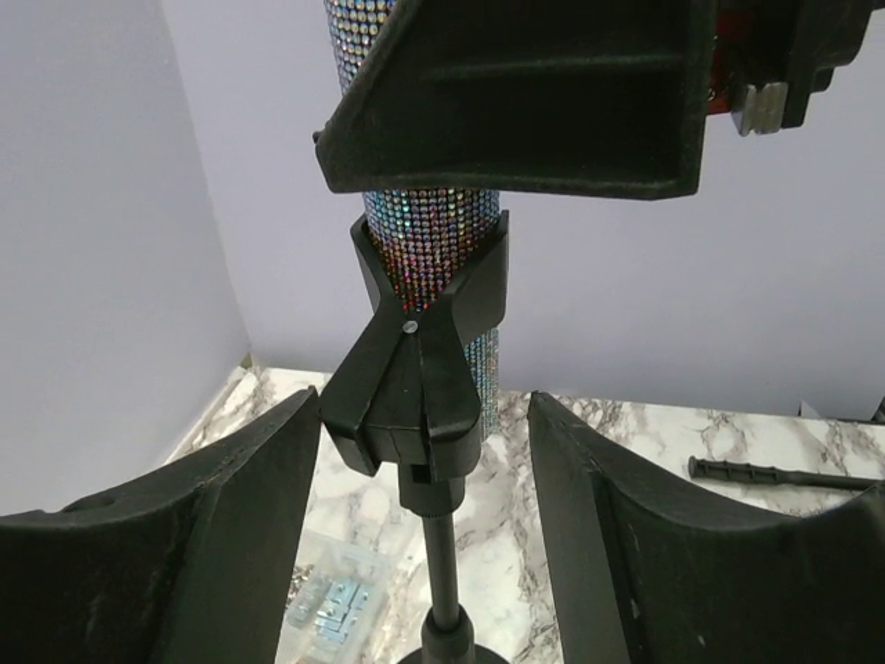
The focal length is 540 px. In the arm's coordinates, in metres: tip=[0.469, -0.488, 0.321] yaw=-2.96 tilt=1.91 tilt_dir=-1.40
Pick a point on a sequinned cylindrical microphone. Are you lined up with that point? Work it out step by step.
Sequinned cylindrical microphone: pixel (425, 231)
Going straight down, the gripper lands at: (423, 406)
Offset right in the image ≈ 0.002 m
Offset up in the image ≈ 0.018 m
Image right, in the arm's axes = (cos(yaw), sin(yaw)) = (cos(-2.96), sin(-2.96)) = (-0.984, -0.181)
Image up, in the arm's axes = (-sin(yaw), cos(yaw)) = (0.181, -0.984)
Move = offset right × image right + offset up × image up = 0.002 × (-0.984, -0.181) + 0.018 × (0.181, -0.984) = (0.001, -0.018) m
Goal = tip + move = (0.469, -0.488) + (0.001, -0.018) = (0.470, -0.506) m
Length of the move = √(0.001² + (-0.018)²) = 0.018 m
Lined up (within 0.02 m)? 0.018 < 0.02, so yes
